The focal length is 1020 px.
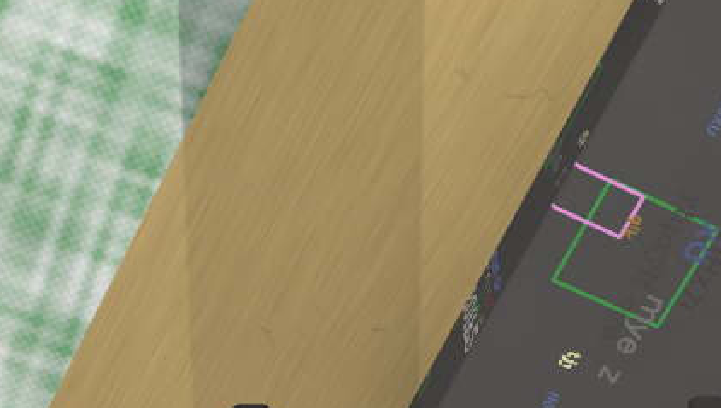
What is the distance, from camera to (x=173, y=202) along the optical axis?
0.827ft

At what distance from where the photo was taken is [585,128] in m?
0.22

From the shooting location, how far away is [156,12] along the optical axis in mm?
235

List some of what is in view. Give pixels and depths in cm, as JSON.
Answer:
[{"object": "box", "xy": [709, 265], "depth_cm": 21.9}]

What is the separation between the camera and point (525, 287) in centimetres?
22.5

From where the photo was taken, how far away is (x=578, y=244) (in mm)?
220

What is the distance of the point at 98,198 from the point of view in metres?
0.25

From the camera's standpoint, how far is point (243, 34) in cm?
23.5

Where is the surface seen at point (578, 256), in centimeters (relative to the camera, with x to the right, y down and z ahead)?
(4.8, 1.2, 22.1)

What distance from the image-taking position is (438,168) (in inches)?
9.59
